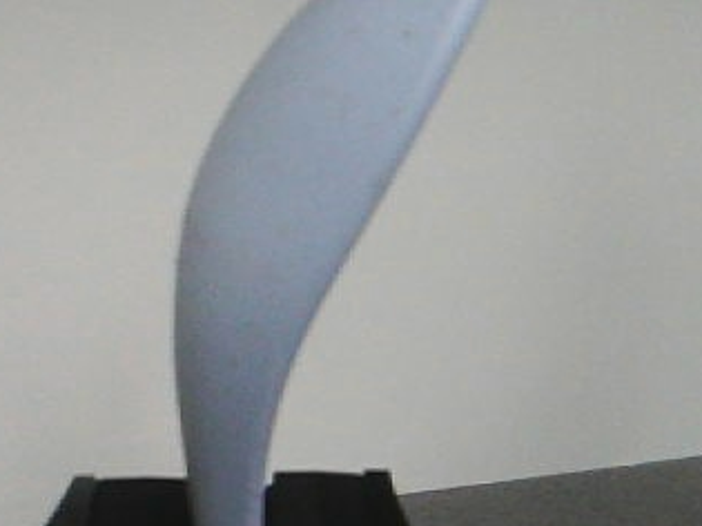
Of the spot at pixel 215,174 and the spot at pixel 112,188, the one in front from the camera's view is the spot at pixel 215,174.
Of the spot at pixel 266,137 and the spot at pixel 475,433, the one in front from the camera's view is the spot at pixel 266,137.
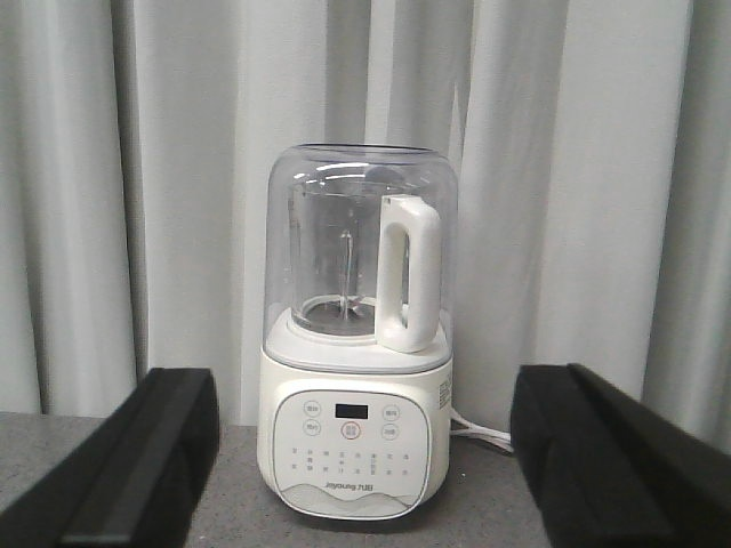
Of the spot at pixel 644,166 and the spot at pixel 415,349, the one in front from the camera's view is the spot at pixel 415,349.
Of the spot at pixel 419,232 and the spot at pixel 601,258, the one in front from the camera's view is the spot at pixel 419,232.
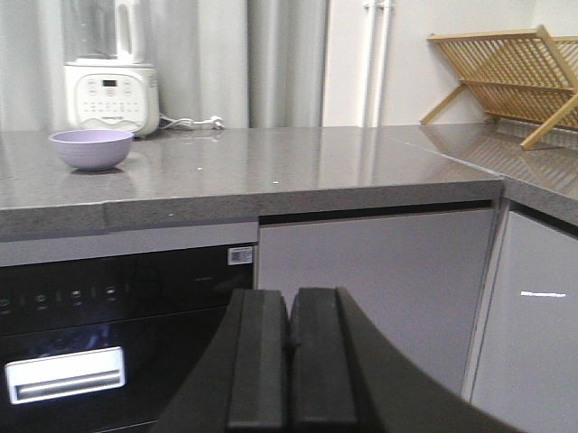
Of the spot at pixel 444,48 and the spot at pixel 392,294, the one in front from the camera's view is the spot at pixel 392,294.
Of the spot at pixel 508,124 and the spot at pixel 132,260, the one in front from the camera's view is the spot at pixel 132,260.
